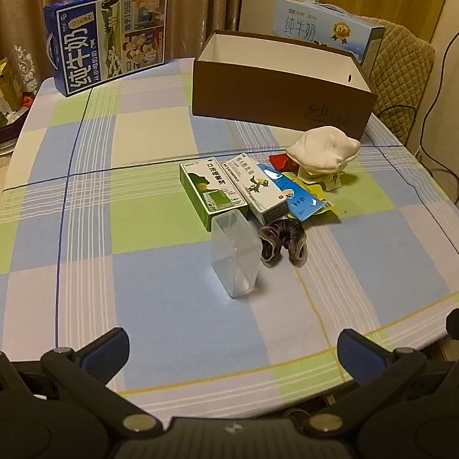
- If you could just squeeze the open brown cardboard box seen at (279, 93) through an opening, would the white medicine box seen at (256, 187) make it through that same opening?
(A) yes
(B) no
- A
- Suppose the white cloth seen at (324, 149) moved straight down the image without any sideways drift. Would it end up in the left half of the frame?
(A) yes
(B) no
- B
